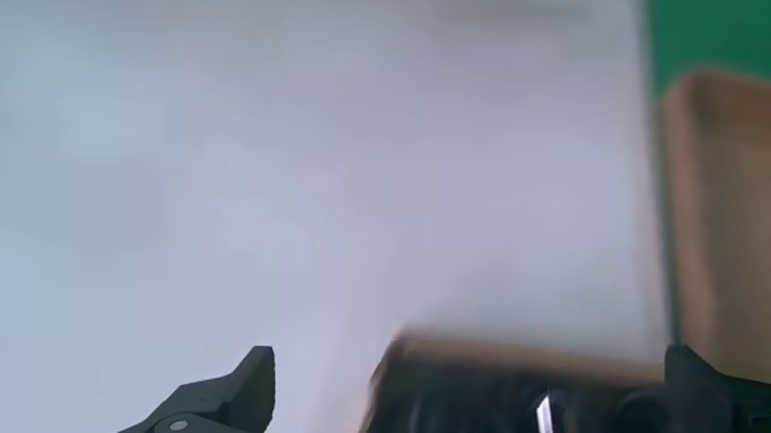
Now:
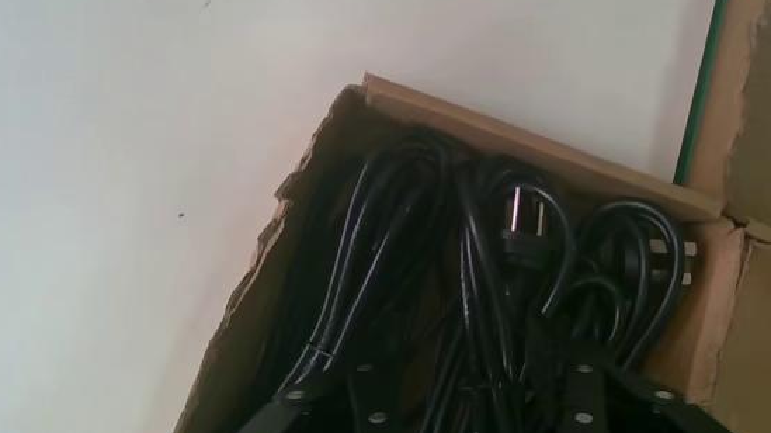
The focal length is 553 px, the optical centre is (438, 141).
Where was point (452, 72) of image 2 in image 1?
[463, 301]
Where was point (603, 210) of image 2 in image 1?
[622, 403]
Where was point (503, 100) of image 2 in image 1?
[511, 317]
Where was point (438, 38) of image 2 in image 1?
[445, 274]
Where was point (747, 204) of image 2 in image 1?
[740, 365]
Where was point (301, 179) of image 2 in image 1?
out of view
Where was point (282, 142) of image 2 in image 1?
[330, 399]
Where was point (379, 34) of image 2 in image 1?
[396, 280]
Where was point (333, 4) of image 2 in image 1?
[353, 263]
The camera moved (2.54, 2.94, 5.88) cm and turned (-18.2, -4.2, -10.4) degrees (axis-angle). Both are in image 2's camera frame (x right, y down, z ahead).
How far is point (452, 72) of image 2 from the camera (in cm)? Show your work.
Match in image 1: (463, 301)
Lens distortion: small
With the camera's turn undone = (463, 301) rotated by (18.2, 4.2, 10.4) degrees = (489, 128)
Disparity in y = 128 - 72 = 56 px
Pixels from centre = 128 - 141 = -13 px
Depth = (focal length × move down - pixels from centre × move ahead) / disparity = (553 × 2.94 - (-13) × 5.88) / 56 = (1625.82 - (-76.44)) / 56 = 1702.26 / 56 = 30.4 cm
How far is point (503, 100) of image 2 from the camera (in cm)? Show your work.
Match in image 1: (511, 317)
Lens distortion: small
With the camera's turn undone = (511, 317) rotated by (18.2, 4.2, 10.4) degrees = (532, 151)
Disparity in y = 151 - 100 = 51 px
Pixels from centre = 151 - 141 = 10 px
Depth = (focal length × move down - pixels from centre × move ahead) / disparity = (553 × 2.94 - 10 × 5.88) / 51 = (1625.82 - 58.8) / 51 = 1567.02 / 51 = 30.7 cm
